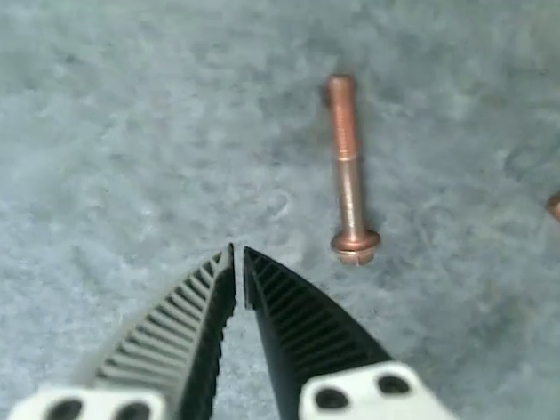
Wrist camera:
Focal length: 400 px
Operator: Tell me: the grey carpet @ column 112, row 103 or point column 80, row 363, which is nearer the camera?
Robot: Closer: the grey carpet @ column 112, row 103
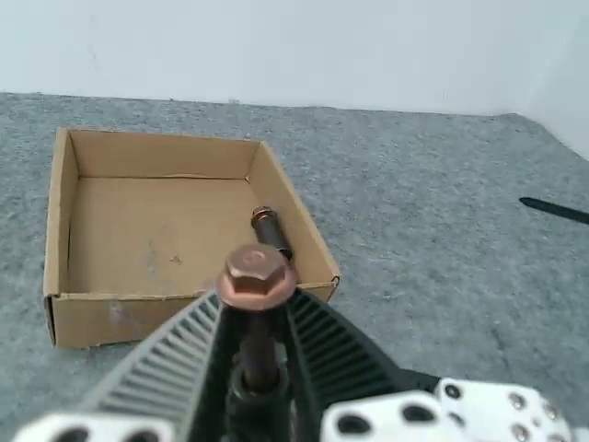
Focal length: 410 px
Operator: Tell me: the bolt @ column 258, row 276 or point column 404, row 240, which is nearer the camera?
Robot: Closer: the bolt @ column 258, row 276
